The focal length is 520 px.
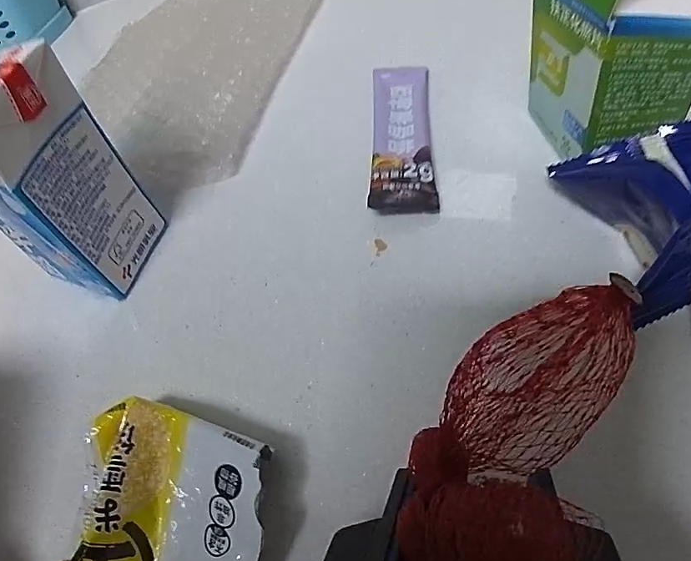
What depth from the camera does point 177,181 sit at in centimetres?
24.0

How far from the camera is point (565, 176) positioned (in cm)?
17.7

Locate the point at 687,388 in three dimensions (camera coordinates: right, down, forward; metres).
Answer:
(0.110, 0.033, 0.138)

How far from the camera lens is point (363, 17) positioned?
0.290 meters

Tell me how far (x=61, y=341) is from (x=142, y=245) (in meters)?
0.057

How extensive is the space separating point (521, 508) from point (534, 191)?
0.486 ft

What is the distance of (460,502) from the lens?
7.8cm

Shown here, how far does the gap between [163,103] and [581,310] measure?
10.70 inches

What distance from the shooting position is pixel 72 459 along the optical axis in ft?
0.579

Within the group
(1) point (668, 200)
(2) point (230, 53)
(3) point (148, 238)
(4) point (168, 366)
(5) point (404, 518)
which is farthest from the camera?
(2) point (230, 53)

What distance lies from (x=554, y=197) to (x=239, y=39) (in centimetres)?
22.9

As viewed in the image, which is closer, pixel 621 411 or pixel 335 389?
pixel 621 411

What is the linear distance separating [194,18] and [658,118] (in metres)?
0.325

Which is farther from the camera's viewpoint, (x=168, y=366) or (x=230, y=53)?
(x=230, y=53)

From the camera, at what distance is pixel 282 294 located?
7.52 inches

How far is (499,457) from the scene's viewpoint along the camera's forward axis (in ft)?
0.301

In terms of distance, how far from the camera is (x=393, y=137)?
0.712ft

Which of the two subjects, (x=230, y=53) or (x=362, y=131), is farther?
(x=230, y=53)

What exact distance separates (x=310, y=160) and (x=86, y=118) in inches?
3.96

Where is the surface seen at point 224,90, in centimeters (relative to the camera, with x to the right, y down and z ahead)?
(-7.2, -10.7, 27.4)

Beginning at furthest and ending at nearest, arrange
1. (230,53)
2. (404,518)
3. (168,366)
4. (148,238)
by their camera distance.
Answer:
(230,53)
(148,238)
(168,366)
(404,518)

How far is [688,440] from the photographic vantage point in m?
0.129

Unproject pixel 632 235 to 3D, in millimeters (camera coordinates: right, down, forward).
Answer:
(102, -19, 165)
